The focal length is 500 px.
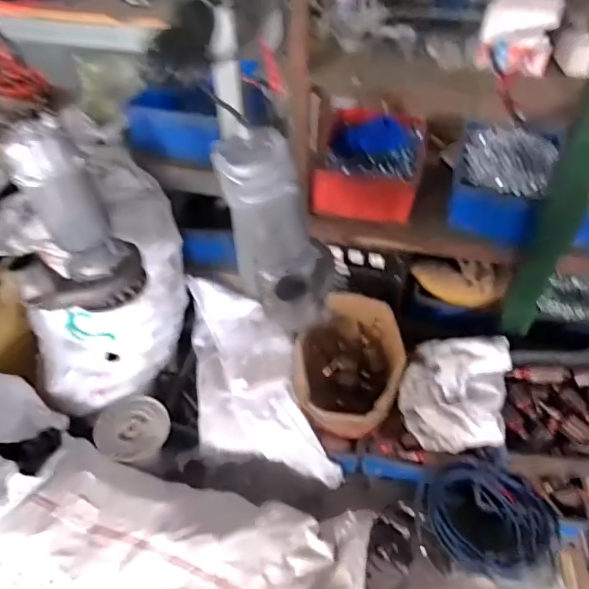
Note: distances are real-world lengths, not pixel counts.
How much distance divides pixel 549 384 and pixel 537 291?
264 millimetres

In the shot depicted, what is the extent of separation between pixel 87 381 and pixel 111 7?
1.024m

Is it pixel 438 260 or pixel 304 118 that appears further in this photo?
pixel 438 260

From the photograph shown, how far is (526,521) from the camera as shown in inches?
50.17

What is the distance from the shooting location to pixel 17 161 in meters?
0.874

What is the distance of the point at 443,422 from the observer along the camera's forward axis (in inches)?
53.06

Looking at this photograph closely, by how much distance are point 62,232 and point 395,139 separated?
3.215 feet

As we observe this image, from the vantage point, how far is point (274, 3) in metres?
1.330

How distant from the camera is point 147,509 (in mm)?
1225

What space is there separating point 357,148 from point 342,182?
0.475 feet

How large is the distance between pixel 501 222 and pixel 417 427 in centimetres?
62.7

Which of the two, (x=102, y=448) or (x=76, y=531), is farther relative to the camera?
(x=102, y=448)

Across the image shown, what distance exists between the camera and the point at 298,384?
4.635 feet

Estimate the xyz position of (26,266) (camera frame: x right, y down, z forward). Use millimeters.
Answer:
(-551, -57, 1025)

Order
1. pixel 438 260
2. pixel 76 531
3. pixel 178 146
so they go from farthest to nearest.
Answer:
pixel 438 260
pixel 178 146
pixel 76 531

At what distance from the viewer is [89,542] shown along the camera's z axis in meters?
1.150

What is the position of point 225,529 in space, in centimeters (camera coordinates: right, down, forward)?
(-17.0, 57.9, 122.8)

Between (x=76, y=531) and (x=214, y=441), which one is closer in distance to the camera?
(x=76, y=531)

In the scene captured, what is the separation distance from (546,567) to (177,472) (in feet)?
3.355

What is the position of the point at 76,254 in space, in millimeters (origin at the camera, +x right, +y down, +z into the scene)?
(-464, -85, 1061)

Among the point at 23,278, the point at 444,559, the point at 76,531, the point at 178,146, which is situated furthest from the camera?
the point at 178,146

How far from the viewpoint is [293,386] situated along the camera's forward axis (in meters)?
1.468

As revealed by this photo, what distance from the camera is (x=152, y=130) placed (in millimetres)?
1399
